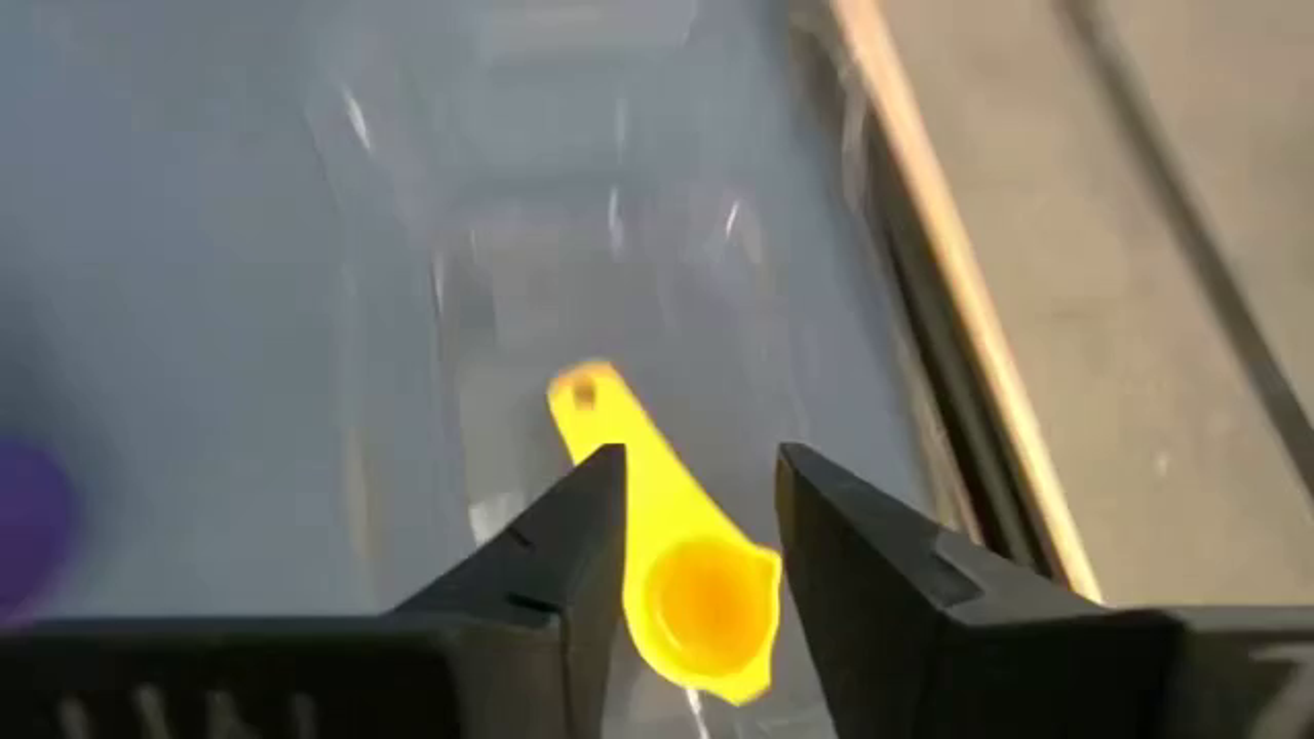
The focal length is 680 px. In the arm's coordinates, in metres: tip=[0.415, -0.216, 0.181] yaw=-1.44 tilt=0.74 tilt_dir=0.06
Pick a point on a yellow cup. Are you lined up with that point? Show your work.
Yellow cup: at (688, 565)
Spot straight below the gripper: (656, 569)
Gap right in the image ≈ 0.011 m
Gap up in the image ≈ 0.002 m
Image right, in the arm's axes = (cos(yaw), sin(yaw)) = (cos(-1.44), sin(-1.44)) = (0.130, -0.991)
Image up, in the arm's axes = (-sin(yaw), cos(yaw)) = (0.991, 0.130)
Move = gap right * image right + gap up * image up = 0.011 * (0.130, -0.991) + 0.002 * (0.991, 0.130) = (0.003, -0.011) m
Target = tip + move = (0.415, -0.216) + (0.003, -0.011) = (0.418, -0.227) m
Length of the move = sqrt(0.003^2 + (-0.011)^2) = 0.011 m
Lined up (within 0.02 m)? 0.011 < 0.02, so yes
